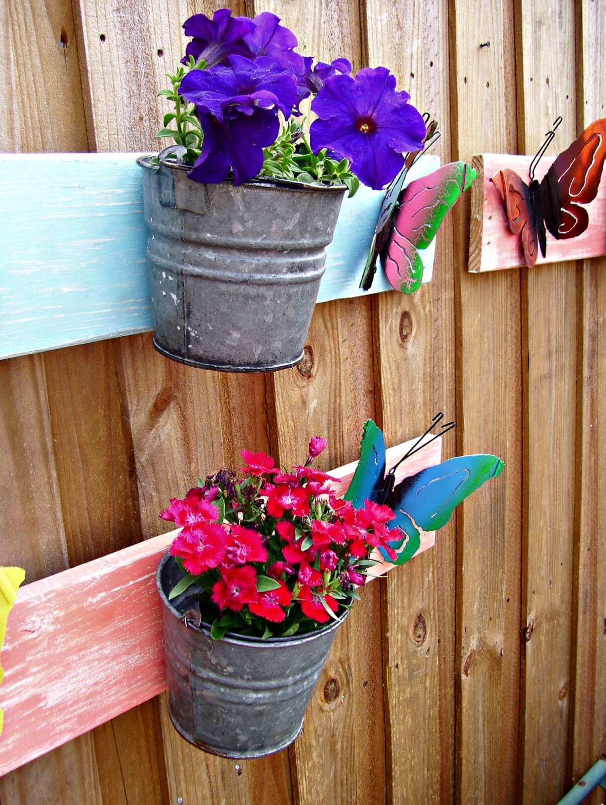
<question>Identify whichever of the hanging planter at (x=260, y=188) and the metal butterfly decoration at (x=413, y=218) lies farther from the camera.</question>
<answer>metal butterfly decoration</answer>
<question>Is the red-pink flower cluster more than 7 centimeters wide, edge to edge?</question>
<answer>Yes.</answer>
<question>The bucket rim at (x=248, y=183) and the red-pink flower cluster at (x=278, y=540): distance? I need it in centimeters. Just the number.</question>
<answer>24.6</answer>
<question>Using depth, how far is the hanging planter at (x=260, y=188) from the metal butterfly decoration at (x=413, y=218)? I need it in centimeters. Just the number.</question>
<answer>20.4</answer>
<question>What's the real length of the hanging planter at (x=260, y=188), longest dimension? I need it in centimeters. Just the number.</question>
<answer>21.4</answer>
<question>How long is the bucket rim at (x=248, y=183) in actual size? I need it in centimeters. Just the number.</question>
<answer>12.9</answer>
